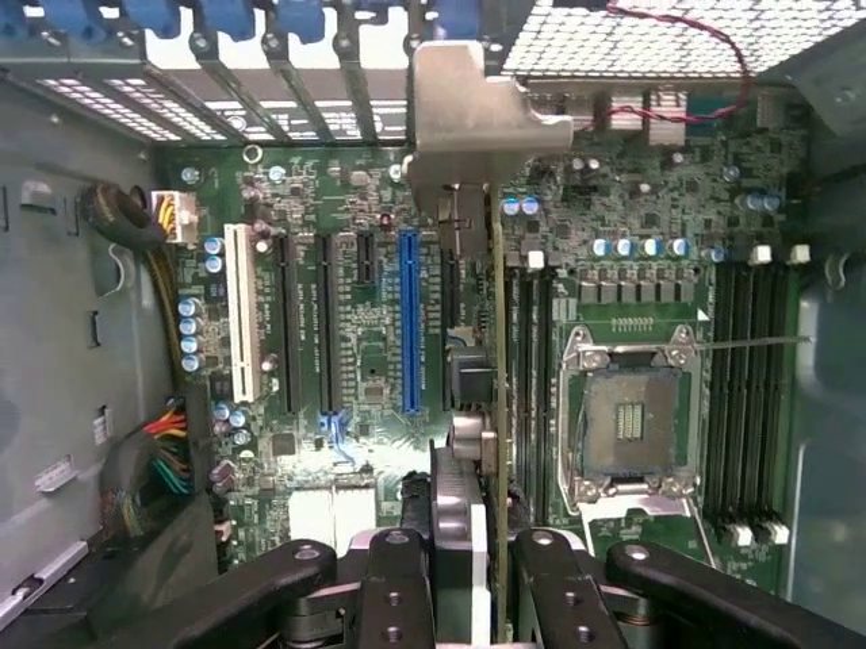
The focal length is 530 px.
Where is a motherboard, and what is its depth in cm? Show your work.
Position in the image: (332, 321)
Edge pixels: (184, 355), (790, 355)
Apparent size = 790 - 184 = 606 px
Real size ≈ 31.5 cm
Depth = focal length * real size / apparent size = 530 * 31.5 / 606 = 27.5 cm
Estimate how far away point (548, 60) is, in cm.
20.7
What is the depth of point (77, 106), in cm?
18.5
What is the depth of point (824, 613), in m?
0.269
